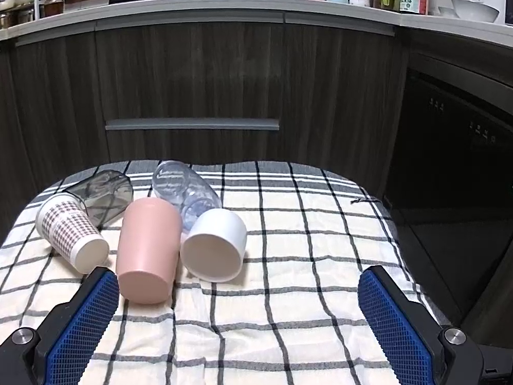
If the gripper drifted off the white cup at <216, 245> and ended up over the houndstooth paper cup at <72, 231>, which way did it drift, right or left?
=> Left.
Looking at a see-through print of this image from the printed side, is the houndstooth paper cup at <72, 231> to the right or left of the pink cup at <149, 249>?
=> Left.
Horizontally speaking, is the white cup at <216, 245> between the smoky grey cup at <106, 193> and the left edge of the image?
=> No.
